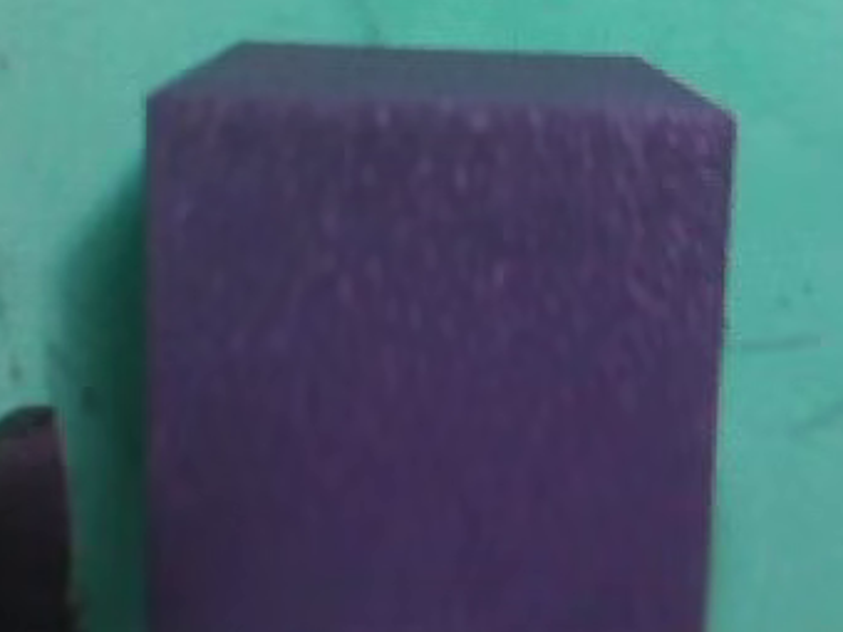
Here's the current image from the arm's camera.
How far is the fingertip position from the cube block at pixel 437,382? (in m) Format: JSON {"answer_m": 0.006}
